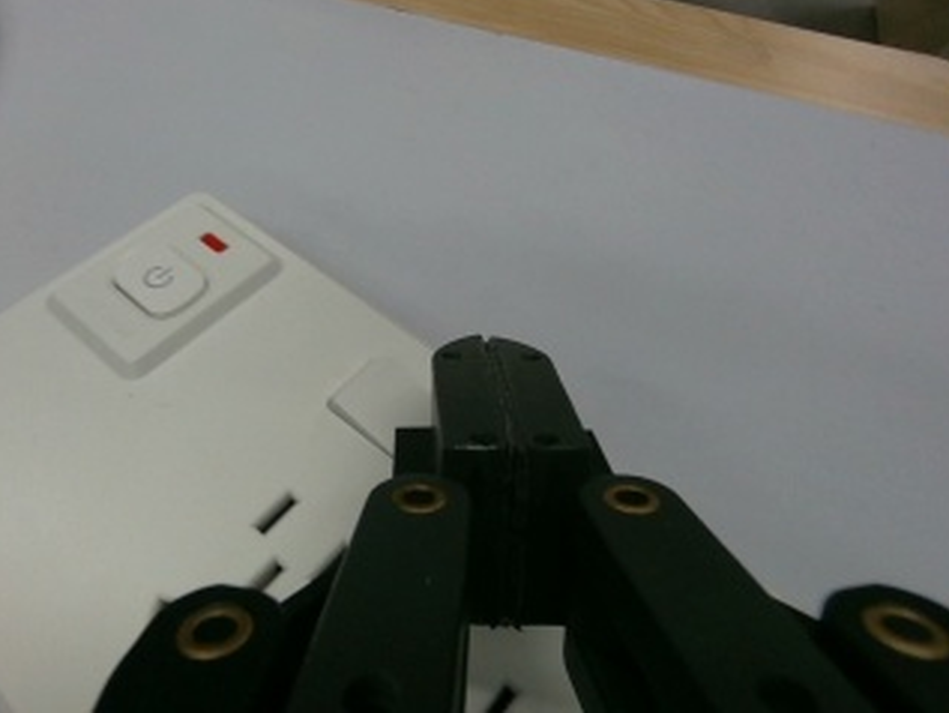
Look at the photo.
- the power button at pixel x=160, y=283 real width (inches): 0.5
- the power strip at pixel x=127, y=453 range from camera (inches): 4.3
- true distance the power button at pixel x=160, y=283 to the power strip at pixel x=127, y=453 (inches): 1.4
